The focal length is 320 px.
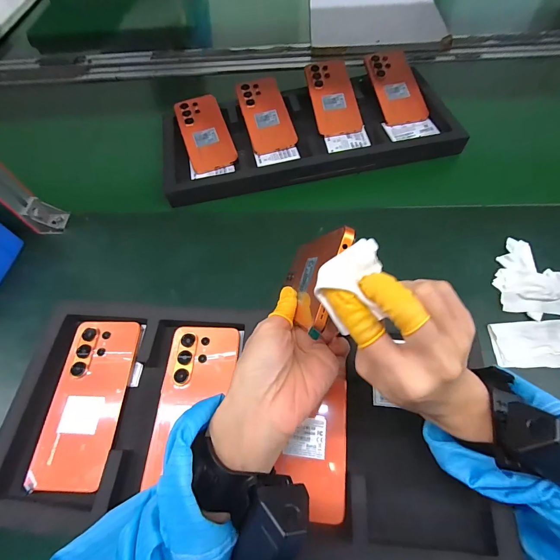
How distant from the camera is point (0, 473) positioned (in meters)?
0.306

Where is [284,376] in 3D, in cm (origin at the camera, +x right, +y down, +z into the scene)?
(0.3, 6.9, 22.9)

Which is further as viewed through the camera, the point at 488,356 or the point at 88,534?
the point at 488,356

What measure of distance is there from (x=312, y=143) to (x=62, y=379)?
0.482 meters

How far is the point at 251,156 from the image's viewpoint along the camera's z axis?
0.534 m

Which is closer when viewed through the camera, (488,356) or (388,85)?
(488,356)

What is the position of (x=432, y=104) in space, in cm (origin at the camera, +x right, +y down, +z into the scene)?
(26.1, -30.1, 54.9)

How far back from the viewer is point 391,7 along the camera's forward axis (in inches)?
28.22

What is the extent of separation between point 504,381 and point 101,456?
0.366 m

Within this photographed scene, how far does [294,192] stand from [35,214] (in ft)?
1.297

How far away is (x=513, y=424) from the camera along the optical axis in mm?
206

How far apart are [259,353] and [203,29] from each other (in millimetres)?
1535

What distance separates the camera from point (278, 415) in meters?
0.215

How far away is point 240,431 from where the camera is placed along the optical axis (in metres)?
0.216

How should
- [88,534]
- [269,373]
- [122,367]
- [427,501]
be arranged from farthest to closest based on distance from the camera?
[122,367] > [427,501] > [88,534] > [269,373]

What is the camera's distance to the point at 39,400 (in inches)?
13.42

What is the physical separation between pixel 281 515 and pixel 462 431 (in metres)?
0.144

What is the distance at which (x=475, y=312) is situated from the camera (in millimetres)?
382

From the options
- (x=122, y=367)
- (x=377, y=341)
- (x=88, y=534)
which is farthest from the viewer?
(x=122, y=367)

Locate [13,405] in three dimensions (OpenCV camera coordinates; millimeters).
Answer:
(-277, 131, 333)

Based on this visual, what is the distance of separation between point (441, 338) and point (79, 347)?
375 mm

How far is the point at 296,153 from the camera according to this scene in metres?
0.535

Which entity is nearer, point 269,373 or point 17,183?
point 269,373
